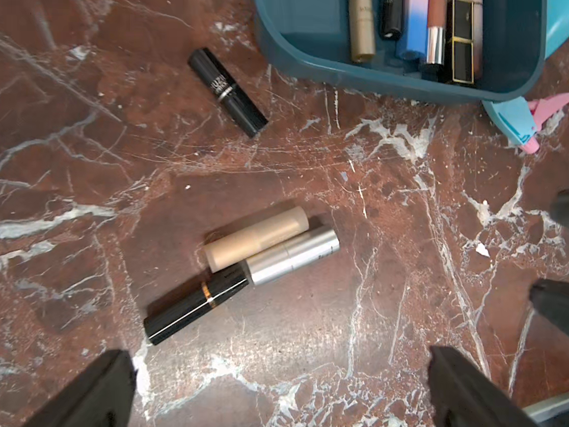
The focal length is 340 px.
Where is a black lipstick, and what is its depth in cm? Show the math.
Location: (204, 62)
Endpoints: (194, 51), (259, 130)
Size in pixels = √((259 − 194)² + (130 − 51)²) = 102 px
Actual size ≈ 7.5 cm
Depth = focal length × actual size / size in pixels = 340 × 7.5 / 102 = 25.0 cm
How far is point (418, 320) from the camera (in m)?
0.313
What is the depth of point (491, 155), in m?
0.343
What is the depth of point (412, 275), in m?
0.314
